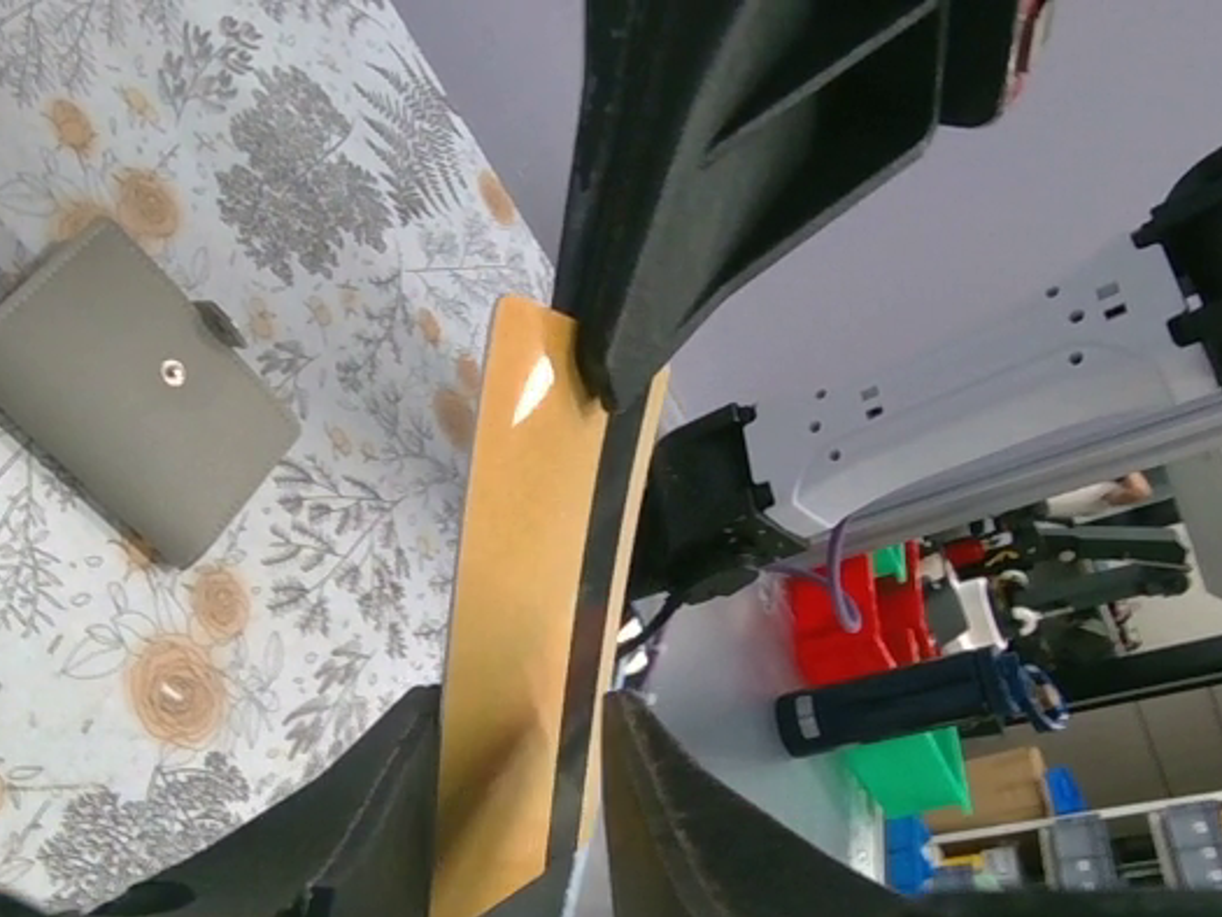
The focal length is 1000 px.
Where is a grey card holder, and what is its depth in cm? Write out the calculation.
Location: (103, 361)
Endpoints: (22, 284), (252, 492)
Apparent size = √((252 - 22)² + (492 - 284)²) = 310 px
Real size ≈ 10.1 cm
Depth = focal length × real size / apparent size = 1000 × 10.1 / 310 = 32.6 cm
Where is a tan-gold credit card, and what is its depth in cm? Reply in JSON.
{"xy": [557, 452], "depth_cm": 14.7}
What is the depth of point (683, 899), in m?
0.070
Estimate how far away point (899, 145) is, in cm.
16.5
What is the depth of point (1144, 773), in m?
4.394
